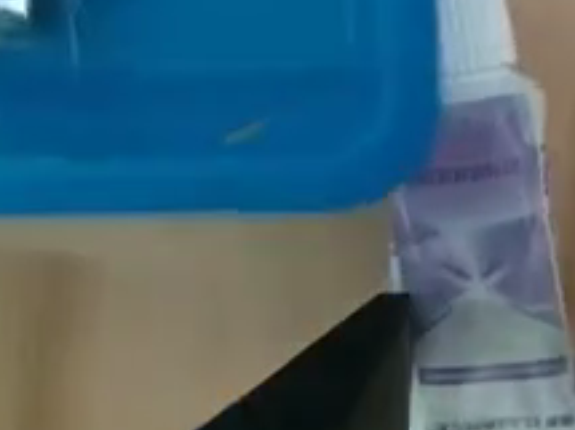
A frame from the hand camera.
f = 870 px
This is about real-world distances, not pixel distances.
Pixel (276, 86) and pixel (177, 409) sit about 5.1 cm from each other.
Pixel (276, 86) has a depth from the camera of 12.6 cm.
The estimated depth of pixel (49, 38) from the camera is 13.2 cm.
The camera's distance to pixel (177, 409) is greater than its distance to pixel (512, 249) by 3.1 cm.
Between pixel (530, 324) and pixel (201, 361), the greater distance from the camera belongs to pixel (201, 361).
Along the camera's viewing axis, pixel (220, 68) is 12.8 cm out.
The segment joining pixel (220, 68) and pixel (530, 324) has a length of 5.7 cm.
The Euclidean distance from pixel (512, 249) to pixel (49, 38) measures 7.3 cm.
